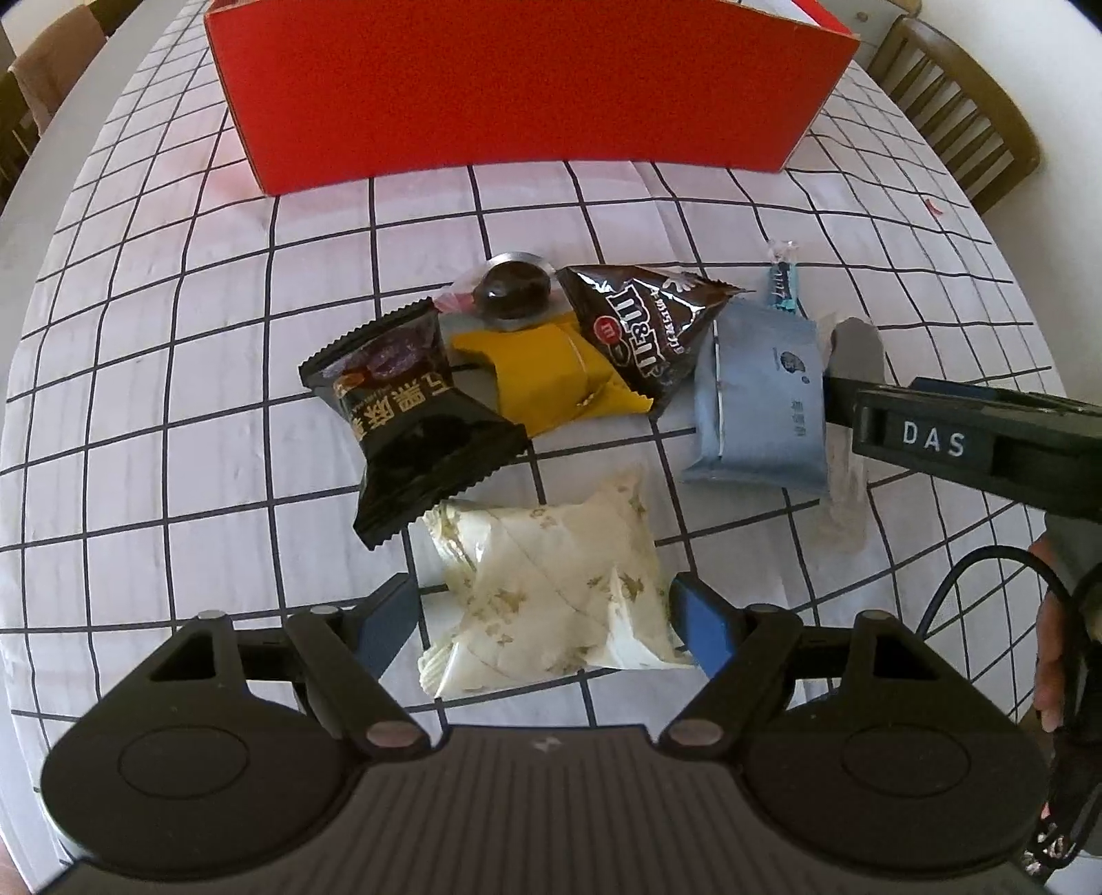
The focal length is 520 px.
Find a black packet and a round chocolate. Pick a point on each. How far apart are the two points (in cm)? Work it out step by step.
Black packet: pixel (426, 439), depth ≈ 13.8 cm
Round chocolate: pixel (514, 290), depth ≈ 18.3 cm
Gap across the image ≈ 6.0 cm
Depth gap = 18.3 - 13.8 = 4.5 cm
Total distance = √(gap across the image² + depth gap²) = √(6.0² + 4.5²) = 7.5 cm
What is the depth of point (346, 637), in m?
0.095
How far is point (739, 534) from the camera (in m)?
0.177
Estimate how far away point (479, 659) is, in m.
0.134
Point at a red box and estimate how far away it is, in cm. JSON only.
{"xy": [335, 88], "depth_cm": 14.7}
